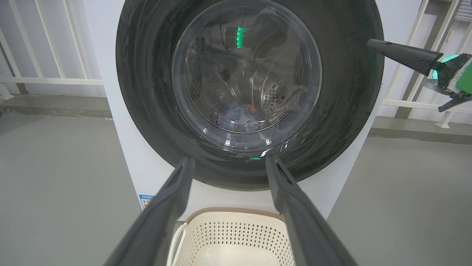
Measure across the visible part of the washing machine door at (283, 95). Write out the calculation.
True span ~ 45.2 cm
Edge pixels: (122, 95), (376, 95)
Span in pixels = 376 - 122 = 254 px
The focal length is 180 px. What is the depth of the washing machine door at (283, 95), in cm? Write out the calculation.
Depth = focal length * true span / span in pixels = 180 * 45.2 / 254 = 32.0 cm
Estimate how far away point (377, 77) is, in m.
0.290
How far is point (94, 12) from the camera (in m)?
0.287
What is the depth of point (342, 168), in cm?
44.2
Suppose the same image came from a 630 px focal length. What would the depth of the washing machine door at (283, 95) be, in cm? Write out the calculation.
Depth = focal length * true span / span in pixels = 630 * 45.2 / 254 = 112.1 cm
